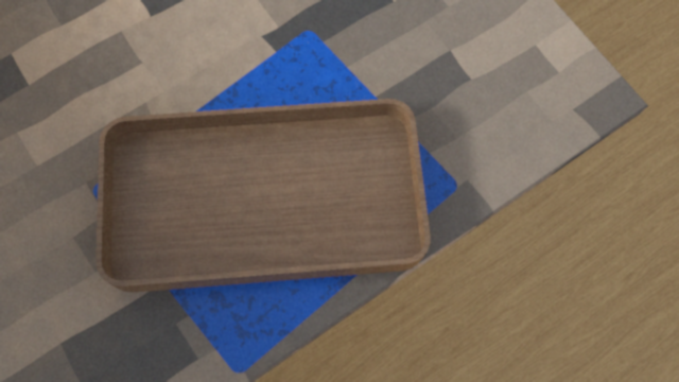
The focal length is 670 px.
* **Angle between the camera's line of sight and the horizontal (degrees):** 72
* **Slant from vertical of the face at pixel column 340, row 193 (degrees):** 90
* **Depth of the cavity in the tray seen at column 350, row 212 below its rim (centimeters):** 3.2
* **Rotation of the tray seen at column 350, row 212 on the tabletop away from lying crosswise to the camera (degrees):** 5
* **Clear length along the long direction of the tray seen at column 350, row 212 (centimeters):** 31.9
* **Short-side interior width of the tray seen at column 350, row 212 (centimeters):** 16.9
